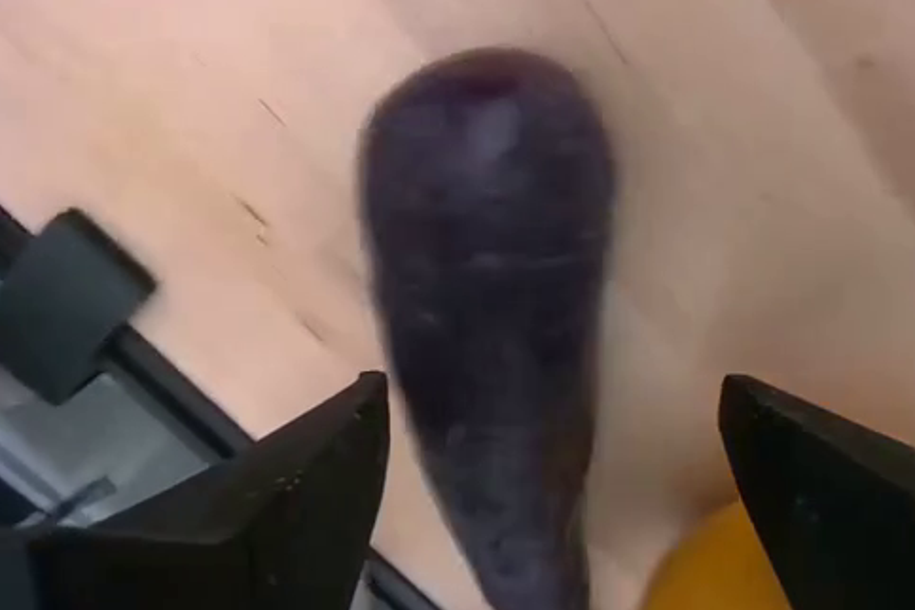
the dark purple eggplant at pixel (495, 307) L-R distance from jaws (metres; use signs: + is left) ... +0.012
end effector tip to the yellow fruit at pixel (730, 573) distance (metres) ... 0.040
